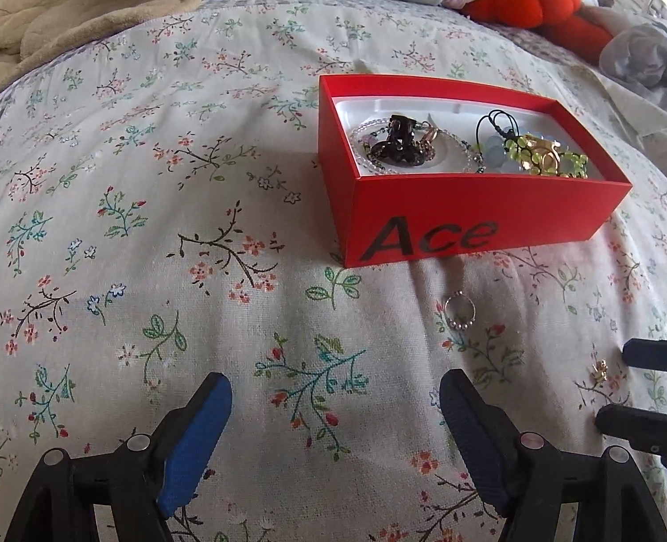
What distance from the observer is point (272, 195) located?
178mm

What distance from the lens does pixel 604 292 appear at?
0.510 ft

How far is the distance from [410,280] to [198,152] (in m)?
0.16

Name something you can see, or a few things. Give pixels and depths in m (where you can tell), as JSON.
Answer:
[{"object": "beaded ring", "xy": [460, 311]}, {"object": "box", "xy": [470, 216], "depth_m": 0.139}]

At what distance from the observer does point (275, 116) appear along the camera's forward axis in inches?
8.60

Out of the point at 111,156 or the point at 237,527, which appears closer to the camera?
the point at 237,527

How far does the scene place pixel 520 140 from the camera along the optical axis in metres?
0.14

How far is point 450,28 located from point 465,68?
0.09 metres

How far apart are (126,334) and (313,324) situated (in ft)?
0.29

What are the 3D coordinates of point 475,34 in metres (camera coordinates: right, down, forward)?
(0.211, -0.360, 0.358)

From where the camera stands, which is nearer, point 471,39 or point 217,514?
point 217,514

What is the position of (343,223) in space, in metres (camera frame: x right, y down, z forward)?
(0.005, -0.022, 0.146)

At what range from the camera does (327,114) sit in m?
0.15

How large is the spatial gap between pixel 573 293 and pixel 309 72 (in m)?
0.33

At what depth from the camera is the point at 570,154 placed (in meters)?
0.15

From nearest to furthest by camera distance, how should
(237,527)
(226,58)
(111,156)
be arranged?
(237,527), (111,156), (226,58)

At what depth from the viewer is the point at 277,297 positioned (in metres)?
0.14

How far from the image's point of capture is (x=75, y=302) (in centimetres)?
12.9
